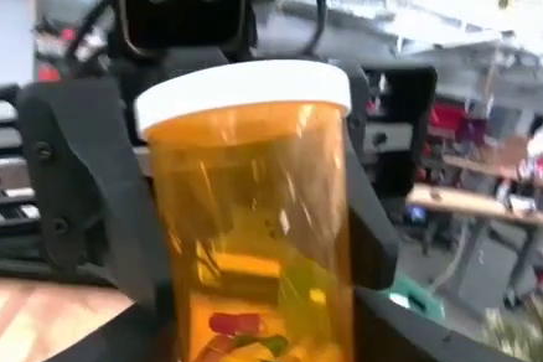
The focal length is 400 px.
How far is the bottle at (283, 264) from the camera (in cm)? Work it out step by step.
Real size ≈ 3.8 cm
Endpoints: (172, 278), (349, 257)
Apparent size = √((349 − 172)² + (278 − 257)²) = 178 px
Distance from the camera = focal length × real size ÷ apparent size = 400 × 3.8 ÷ 178 = 8.5 cm
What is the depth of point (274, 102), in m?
0.076
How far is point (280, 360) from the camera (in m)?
0.079
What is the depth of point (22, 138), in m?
0.110
